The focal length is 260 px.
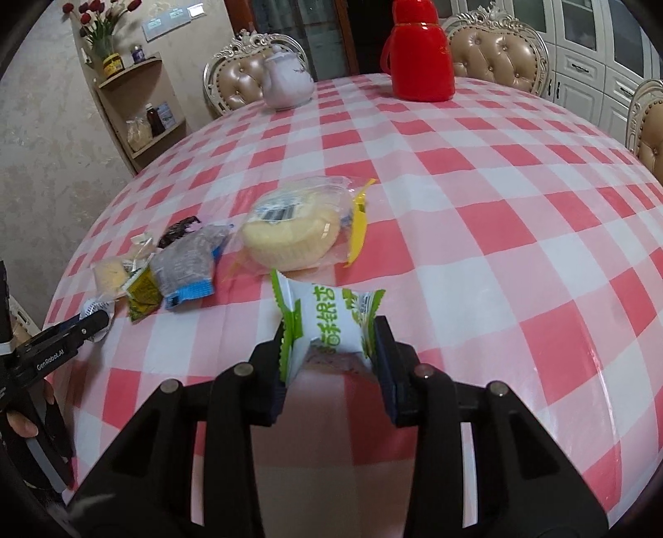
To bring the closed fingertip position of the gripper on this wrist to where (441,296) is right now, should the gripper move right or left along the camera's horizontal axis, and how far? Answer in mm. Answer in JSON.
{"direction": "right", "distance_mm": 65}

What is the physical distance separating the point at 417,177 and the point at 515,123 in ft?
0.921

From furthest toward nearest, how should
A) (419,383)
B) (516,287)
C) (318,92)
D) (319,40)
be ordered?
(319,40) > (318,92) > (516,287) > (419,383)

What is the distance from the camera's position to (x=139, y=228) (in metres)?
0.304

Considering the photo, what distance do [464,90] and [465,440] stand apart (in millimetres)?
662

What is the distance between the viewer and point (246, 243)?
16.8 centimetres

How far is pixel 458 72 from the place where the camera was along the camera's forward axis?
2.609 ft

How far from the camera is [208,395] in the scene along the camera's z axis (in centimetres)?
6.7

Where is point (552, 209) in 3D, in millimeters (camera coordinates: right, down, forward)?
(204, -46, 171)

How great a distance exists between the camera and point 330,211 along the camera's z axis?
0.521 ft

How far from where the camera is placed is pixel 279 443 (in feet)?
0.348

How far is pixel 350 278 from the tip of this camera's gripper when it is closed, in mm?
48

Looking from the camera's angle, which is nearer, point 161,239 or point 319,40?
point 161,239

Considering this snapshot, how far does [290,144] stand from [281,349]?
13.42 inches

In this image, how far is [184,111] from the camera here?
0.933 meters

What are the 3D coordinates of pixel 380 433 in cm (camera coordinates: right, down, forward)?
(2.2, 8.6, 10.2)

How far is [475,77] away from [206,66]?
123.4cm

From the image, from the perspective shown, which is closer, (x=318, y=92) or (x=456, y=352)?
(x=456, y=352)

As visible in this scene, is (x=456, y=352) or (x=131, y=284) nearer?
(x=456, y=352)

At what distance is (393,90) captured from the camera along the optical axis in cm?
44.5

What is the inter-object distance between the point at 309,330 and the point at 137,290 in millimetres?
181

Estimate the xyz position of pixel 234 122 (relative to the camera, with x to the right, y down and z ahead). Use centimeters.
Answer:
(-26.2, -35.5, 56.0)

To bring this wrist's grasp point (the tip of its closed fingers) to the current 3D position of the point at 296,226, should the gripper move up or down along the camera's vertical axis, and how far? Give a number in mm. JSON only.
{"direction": "up", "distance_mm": 56}

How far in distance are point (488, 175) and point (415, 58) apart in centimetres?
31.7

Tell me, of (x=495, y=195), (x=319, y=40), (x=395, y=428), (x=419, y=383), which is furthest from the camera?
(x=319, y=40)

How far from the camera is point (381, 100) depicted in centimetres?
44.2

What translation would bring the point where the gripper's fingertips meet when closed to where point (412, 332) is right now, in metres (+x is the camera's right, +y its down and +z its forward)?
(0.042, 0.005, 0.006)
